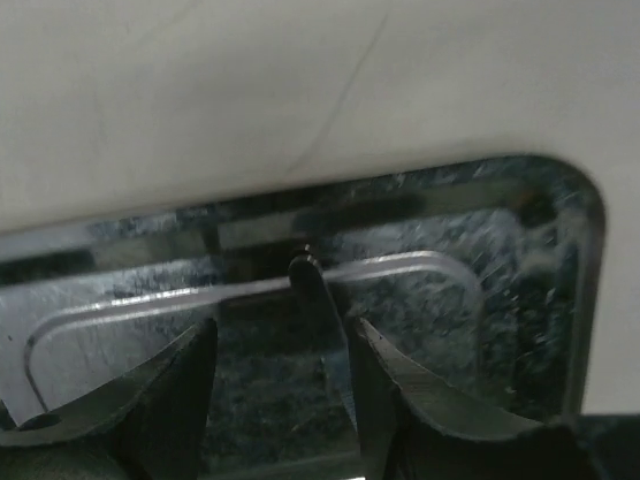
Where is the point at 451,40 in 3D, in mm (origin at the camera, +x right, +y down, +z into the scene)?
(38, -57, 130)

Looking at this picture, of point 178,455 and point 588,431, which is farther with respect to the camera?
point 178,455

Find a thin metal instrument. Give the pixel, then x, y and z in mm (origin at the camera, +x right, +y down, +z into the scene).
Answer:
[314,292], at (-2, 19, 157)

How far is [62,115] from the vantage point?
0.128 meters

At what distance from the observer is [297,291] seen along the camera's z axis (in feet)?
0.514

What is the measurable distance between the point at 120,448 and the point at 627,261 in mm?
176

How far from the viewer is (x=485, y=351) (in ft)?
0.573

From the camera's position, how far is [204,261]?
0.149m

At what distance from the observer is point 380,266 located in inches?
6.13

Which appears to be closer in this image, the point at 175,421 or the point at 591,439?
the point at 591,439

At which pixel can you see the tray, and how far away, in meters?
(576,218), 0.155 meters

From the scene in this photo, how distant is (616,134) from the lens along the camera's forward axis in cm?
14.6

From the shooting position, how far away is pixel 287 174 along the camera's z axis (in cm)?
14.1

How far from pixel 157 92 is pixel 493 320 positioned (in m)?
0.140

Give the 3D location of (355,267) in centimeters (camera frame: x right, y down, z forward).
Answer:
(1.2, 1.0, 15.5)

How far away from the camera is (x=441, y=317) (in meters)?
0.167

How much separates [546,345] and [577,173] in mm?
68

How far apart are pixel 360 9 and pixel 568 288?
0.120 m

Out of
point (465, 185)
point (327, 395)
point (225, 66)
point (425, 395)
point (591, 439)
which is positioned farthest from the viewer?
point (327, 395)
